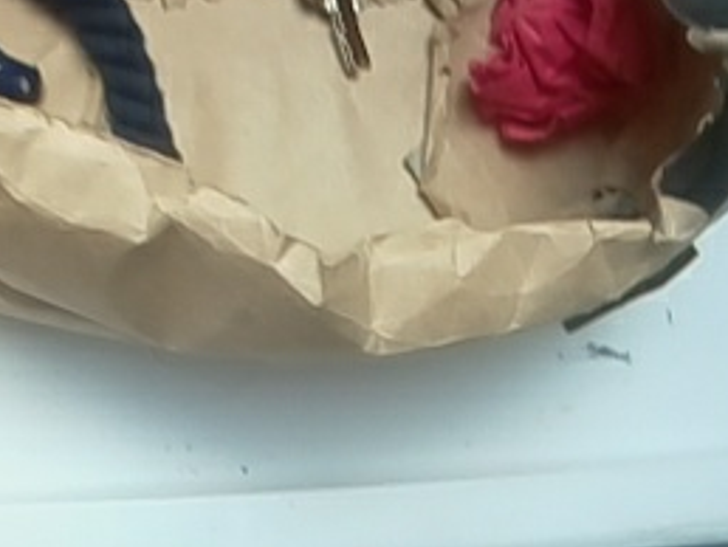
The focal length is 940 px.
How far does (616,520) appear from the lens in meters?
0.306

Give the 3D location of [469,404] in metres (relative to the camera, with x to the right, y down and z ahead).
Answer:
(0.033, 0.041, 0.301)

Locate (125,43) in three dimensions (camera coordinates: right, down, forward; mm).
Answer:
(-71, -72, 284)

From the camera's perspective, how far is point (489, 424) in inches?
11.89

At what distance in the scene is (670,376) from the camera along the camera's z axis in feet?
1.041

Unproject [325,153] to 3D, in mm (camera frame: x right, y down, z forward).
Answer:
(-12, -39, 310)

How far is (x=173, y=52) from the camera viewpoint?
0.304 metres

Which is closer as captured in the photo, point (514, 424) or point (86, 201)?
point (86, 201)

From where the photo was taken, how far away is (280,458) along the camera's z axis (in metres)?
0.286

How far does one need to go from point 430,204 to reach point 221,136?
2.76 inches

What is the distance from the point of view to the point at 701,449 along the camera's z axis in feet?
1.035

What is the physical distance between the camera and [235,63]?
30.9 cm

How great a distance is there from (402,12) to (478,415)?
0.134m

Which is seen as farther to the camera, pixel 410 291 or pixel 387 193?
pixel 387 193

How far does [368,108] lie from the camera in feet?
1.035

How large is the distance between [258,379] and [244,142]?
0.253ft

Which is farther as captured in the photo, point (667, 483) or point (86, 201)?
point (667, 483)

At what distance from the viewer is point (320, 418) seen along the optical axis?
0.953 feet

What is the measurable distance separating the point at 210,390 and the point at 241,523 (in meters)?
0.042

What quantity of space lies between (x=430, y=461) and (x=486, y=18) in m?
0.145

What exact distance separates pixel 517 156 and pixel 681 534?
0.423ft
